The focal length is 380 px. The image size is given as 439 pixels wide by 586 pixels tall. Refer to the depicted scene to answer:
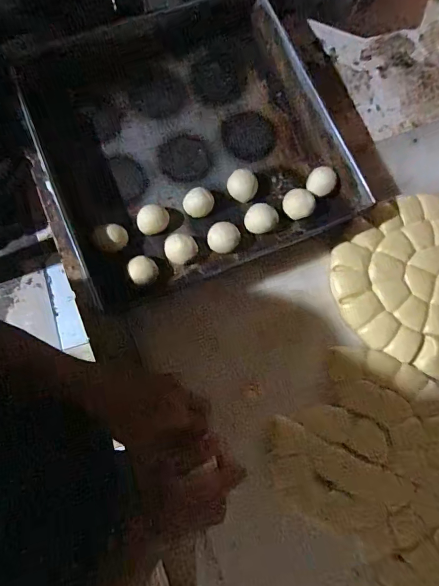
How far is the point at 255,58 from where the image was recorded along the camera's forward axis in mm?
652

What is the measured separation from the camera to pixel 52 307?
1.473 meters

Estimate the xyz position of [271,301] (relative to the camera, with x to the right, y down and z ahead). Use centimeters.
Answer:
(7.5, 1.3, 58.1)

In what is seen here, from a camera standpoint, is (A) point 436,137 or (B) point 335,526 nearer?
(B) point 335,526

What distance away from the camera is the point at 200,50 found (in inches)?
25.33

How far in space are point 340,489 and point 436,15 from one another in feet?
2.738

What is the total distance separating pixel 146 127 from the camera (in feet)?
2.016

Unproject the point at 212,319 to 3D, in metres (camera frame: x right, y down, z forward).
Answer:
(-0.014, 0.041, 0.574)

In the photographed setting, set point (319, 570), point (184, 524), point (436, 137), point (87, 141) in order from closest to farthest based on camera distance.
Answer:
point (184, 524)
point (319, 570)
point (87, 141)
point (436, 137)

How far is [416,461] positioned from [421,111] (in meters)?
0.565

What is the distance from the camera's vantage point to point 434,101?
27.47 inches

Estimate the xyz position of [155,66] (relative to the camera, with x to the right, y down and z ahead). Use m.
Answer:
(-0.112, -0.385, 0.632)

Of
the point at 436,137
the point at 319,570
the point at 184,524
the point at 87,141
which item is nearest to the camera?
the point at 184,524

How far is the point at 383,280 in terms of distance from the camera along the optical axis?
592mm

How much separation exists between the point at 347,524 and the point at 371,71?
72.6cm

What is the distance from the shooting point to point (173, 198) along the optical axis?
1.921 ft

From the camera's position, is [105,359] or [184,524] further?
[105,359]

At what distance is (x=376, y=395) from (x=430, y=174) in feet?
1.240

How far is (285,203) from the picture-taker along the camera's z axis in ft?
1.989

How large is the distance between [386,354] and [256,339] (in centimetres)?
18.5

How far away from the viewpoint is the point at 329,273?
0.596 meters

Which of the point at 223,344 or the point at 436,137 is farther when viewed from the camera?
the point at 436,137

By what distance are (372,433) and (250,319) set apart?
0.737 ft
